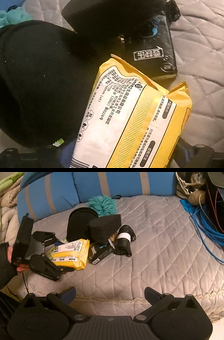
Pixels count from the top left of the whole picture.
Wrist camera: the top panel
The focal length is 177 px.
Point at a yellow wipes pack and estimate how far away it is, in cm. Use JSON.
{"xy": [127, 128], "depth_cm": 11.5}
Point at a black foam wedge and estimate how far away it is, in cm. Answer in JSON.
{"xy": [113, 6], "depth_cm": 14.0}
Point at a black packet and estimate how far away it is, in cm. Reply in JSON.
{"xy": [151, 54], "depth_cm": 16.7}
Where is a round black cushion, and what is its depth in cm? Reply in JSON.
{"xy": [31, 80], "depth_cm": 13.3}
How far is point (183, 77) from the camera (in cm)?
18.1
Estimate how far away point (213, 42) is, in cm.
19.3
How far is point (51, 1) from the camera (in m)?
0.329
